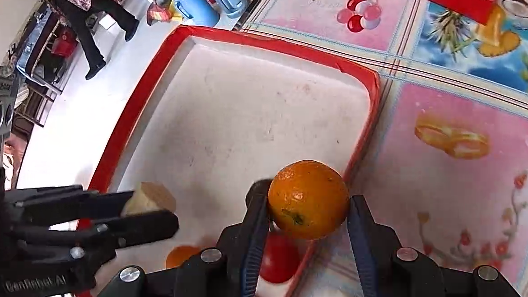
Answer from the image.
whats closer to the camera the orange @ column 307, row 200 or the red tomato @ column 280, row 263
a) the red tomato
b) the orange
b) the orange
